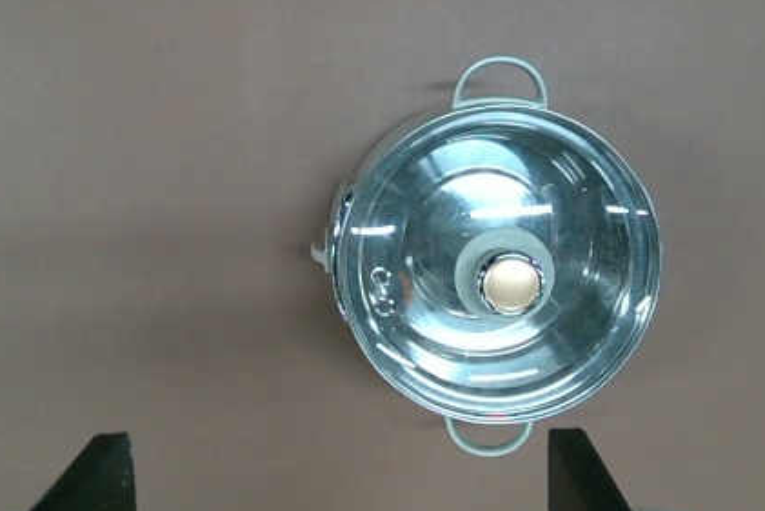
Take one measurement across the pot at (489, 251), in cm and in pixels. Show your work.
Real size: about 24.6 cm
Edges: (381, 374), (609, 145)
Size in the image = sqrt((609 - 381)^2 + (374 - 145)^2) = 323 px
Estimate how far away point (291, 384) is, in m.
0.67
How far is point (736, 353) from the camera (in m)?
0.67
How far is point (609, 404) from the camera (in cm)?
66.9
